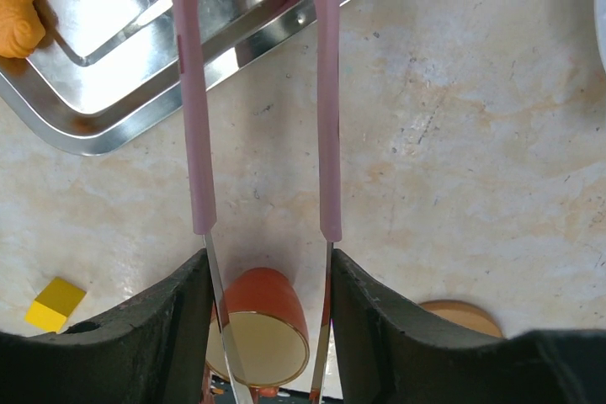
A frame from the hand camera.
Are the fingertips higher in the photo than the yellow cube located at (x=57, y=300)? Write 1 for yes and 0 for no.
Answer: 1.
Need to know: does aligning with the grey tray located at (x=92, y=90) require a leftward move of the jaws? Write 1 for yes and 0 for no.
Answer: 1
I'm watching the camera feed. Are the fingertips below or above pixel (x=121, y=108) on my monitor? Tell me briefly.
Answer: The fingertips appear below pixel (x=121, y=108) in the image.
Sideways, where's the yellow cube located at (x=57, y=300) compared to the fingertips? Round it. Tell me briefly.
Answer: 0.15m to the left or so.
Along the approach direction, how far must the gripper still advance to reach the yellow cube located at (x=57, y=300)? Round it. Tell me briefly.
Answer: About 0.03m, forward only.
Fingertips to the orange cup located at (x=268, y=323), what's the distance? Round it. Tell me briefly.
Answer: That's about 0.06m.
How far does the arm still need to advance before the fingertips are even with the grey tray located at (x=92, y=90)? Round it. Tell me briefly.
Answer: 0.09m ahead.
